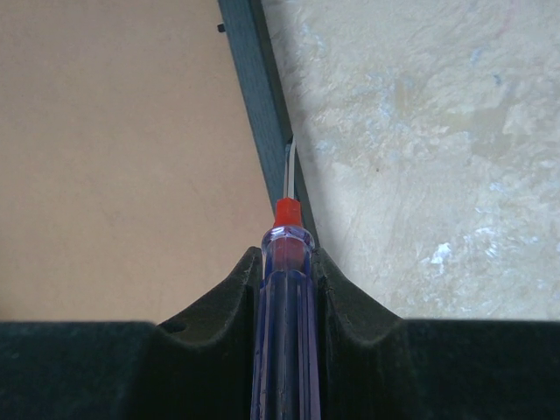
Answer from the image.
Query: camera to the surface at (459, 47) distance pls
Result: About 0.206 m from the camera.
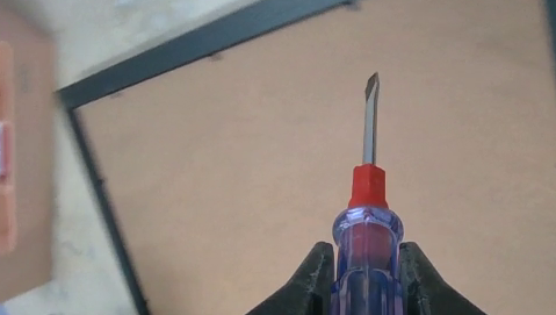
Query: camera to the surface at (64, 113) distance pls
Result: About 0.518 m from the camera.
